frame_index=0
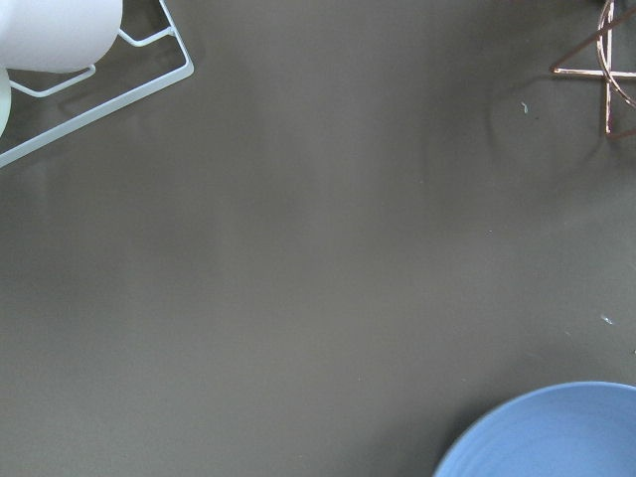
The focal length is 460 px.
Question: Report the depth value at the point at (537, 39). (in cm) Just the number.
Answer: 33.2

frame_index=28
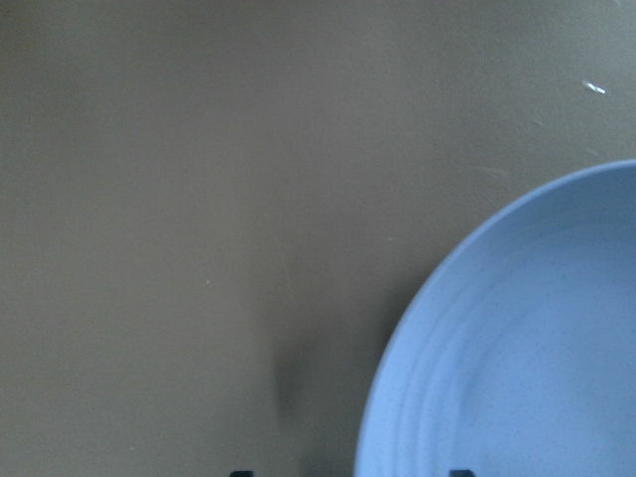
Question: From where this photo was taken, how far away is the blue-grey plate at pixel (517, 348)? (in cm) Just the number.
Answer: 17.9

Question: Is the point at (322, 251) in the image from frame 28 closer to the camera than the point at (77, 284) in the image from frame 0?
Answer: yep

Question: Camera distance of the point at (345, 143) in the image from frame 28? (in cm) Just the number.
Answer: 18.5

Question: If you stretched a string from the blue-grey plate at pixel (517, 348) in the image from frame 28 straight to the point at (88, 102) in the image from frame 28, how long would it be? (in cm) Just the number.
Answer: 18.9

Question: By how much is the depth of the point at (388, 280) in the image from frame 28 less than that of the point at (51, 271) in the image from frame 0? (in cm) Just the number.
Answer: 12.9

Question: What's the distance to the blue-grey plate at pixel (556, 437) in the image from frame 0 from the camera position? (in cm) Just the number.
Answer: 31.6

